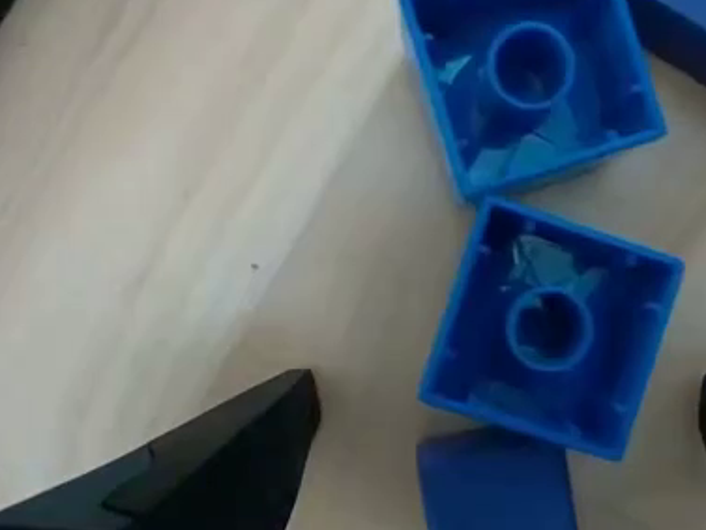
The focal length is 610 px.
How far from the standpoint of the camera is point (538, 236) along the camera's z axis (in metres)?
0.092

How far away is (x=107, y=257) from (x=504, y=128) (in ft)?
0.236

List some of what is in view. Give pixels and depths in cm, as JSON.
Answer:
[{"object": "hollow blue square plastic block", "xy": [549, 330], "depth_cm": 9.2}]

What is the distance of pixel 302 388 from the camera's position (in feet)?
0.336

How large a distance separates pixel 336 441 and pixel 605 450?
1.88 inches

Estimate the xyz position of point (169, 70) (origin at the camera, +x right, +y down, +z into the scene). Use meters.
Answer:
(-0.031, -0.034, 0.113)

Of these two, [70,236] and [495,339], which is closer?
[495,339]

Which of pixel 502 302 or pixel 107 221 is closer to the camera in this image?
pixel 502 302

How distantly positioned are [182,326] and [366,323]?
1.27 inches

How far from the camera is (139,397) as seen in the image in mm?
113

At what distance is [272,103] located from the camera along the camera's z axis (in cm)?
11.1

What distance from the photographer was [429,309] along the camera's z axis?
0.108 meters

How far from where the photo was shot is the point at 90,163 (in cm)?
11.4

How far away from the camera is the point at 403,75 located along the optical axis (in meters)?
0.108

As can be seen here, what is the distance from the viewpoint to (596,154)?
85 millimetres

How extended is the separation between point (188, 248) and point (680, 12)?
0.296 feet

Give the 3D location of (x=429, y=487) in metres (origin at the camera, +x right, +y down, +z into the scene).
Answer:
(0.012, 0.035, 0.095)
